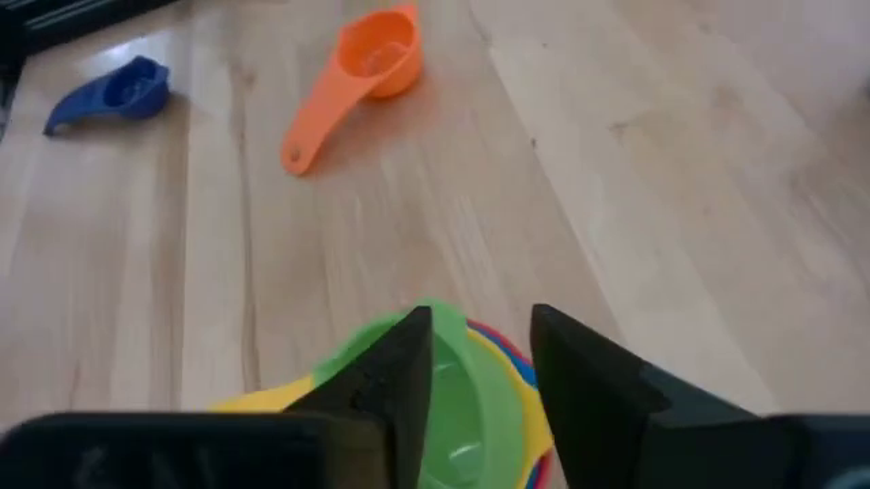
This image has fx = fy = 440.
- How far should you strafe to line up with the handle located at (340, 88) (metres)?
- 0.075 m left.
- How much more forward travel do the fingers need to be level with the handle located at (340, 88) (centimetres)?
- Approximately 20.9 cm.
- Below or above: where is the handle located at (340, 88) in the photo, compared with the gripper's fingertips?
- Above.
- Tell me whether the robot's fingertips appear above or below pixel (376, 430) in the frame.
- Above.
